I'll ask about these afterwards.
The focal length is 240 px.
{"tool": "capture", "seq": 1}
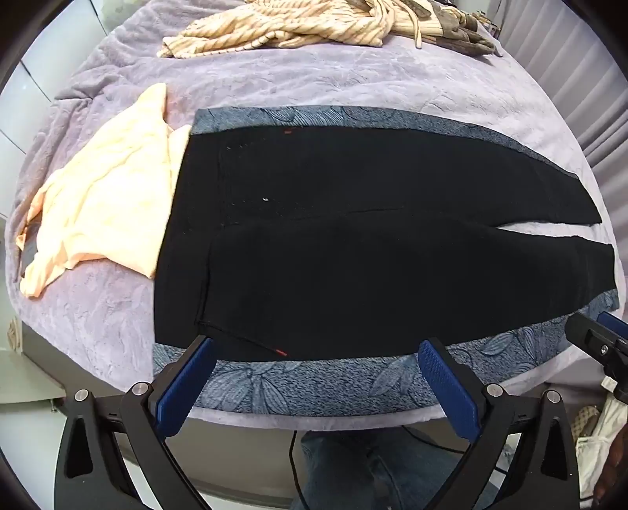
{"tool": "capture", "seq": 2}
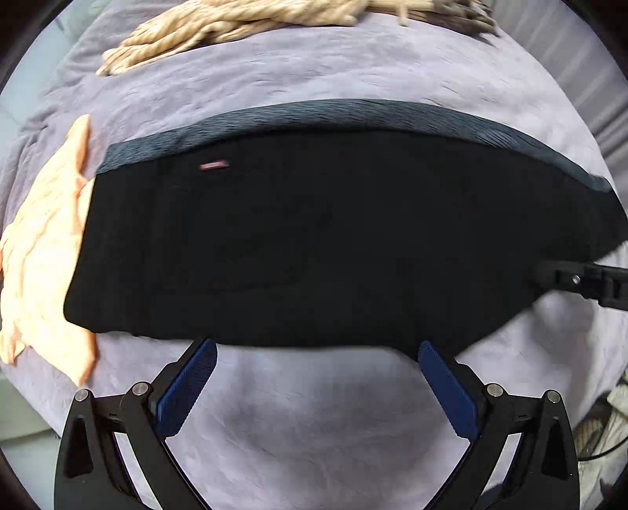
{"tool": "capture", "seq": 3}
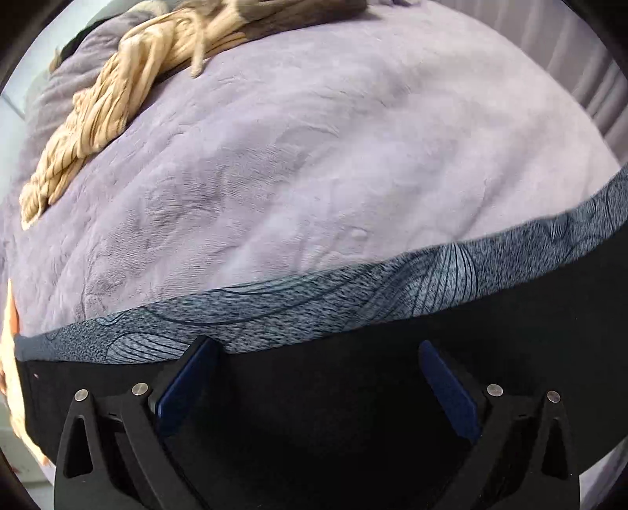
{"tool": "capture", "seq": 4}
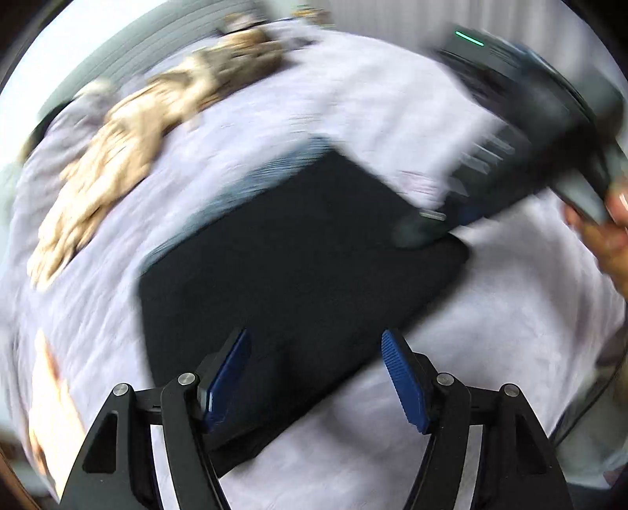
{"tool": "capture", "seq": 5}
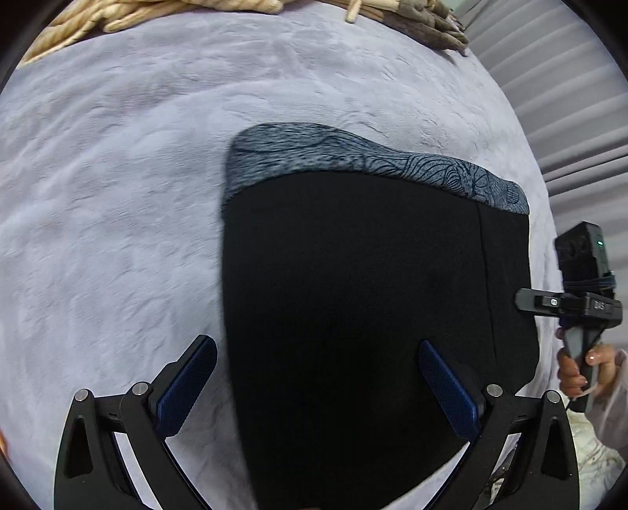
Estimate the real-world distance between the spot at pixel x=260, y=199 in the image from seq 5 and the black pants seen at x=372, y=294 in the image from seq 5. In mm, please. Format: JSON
{"result_mm": 80}
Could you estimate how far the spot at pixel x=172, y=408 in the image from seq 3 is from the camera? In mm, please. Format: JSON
{"result_mm": 62}
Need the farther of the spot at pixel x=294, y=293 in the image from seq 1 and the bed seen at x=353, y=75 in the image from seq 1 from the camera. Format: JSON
{"result": "bed seen at x=353, y=75 in the image from seq 1"}
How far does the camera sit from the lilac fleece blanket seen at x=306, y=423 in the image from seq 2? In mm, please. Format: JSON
{"result_mm": 124}
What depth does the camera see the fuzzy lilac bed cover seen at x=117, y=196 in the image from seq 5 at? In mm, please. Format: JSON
{"result_mm": 107}
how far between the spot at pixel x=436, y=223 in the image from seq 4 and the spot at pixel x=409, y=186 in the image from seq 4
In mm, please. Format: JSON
{"result_mm": 106}
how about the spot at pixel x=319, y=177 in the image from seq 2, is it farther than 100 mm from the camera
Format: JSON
{"result": true}
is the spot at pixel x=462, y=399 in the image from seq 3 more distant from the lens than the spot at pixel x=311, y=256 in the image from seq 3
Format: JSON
{"result": false}
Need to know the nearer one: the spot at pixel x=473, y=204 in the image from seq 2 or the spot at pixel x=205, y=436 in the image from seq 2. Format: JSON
{"result": "spot at pixel x=205, y=436 in the image from seq 2"}
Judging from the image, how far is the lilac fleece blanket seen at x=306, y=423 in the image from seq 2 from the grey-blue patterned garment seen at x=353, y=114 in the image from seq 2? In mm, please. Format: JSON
{"result_mm": 218}
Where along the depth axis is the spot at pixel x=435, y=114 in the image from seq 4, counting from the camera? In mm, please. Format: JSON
{"result_mm": 290}
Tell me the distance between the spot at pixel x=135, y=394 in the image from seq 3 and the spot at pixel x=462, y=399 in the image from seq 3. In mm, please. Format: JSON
{"result_mm": 114}
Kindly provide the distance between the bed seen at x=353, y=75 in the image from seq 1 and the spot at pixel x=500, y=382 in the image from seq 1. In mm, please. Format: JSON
{"result_mm": 465}
